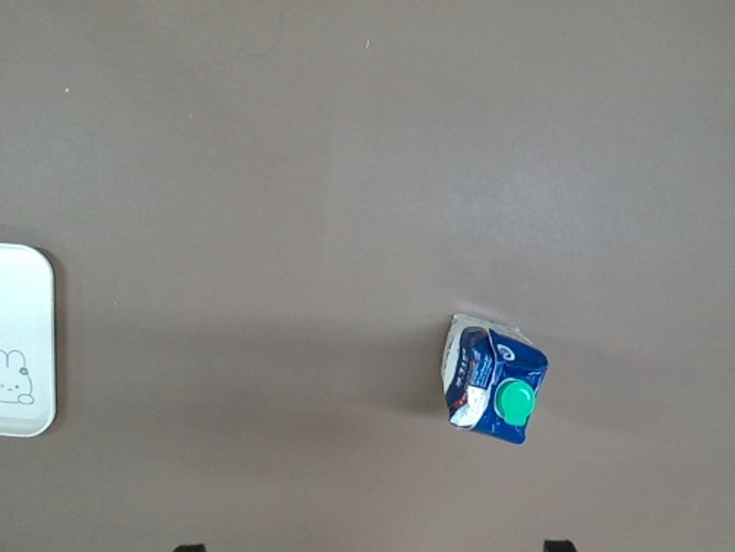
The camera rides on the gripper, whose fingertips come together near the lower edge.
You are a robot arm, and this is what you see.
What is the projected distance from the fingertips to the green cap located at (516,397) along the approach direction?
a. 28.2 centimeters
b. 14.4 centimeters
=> a
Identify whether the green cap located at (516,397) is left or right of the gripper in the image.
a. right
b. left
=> a
